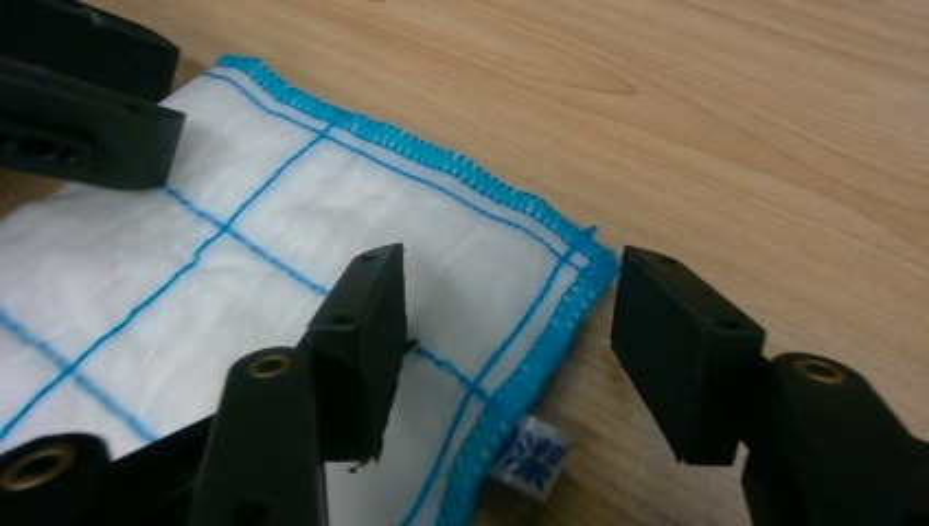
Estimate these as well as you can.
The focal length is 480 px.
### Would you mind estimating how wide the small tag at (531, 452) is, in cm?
around 1.2cm

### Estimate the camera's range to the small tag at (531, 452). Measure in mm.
around 101mm

